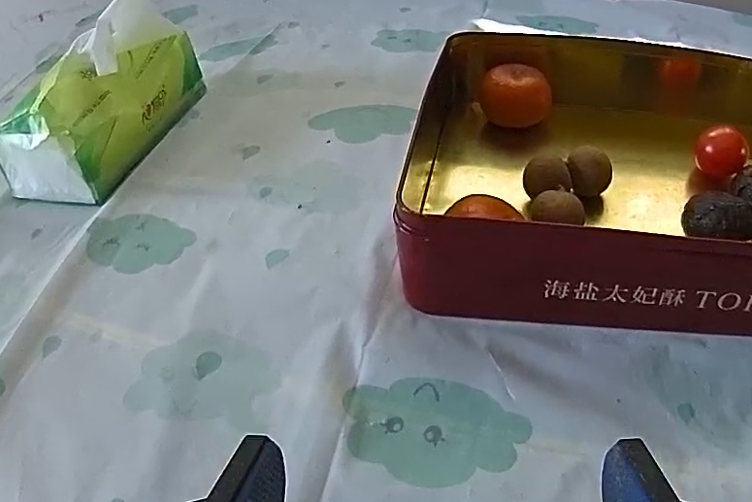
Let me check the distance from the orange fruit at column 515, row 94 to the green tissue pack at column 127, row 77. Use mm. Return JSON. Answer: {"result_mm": 245}
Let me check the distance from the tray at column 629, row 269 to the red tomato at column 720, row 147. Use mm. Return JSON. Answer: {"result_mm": 129}
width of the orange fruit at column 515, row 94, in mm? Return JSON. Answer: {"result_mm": 43}
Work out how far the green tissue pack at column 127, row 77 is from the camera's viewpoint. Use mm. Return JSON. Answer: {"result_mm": 327}
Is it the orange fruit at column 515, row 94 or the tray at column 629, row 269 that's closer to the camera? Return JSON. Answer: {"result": "tray"}
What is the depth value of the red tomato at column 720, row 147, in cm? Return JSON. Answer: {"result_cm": 29.1}
